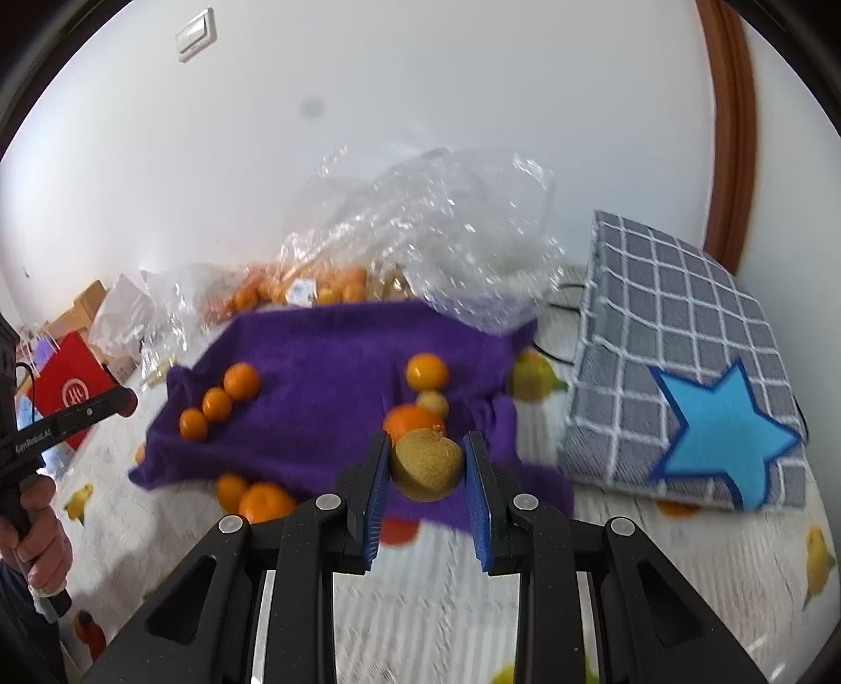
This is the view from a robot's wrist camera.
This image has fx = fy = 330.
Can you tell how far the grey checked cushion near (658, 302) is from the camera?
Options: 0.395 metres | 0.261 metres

0.261 metres

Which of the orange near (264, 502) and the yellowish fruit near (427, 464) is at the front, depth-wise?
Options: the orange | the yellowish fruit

the yellowish fruit

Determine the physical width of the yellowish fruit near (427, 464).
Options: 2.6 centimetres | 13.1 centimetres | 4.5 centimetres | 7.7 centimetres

2.6 centimetres

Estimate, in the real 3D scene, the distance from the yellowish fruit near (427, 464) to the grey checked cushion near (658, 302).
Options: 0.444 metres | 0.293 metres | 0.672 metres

0.293 metres

